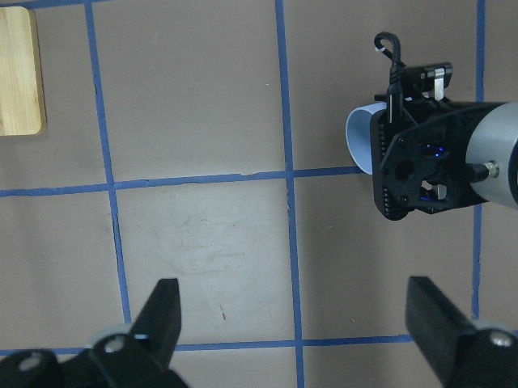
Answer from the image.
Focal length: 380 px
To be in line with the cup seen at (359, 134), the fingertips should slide 0.09 meters to the right.
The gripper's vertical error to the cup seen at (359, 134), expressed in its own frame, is 0.05 meters up.
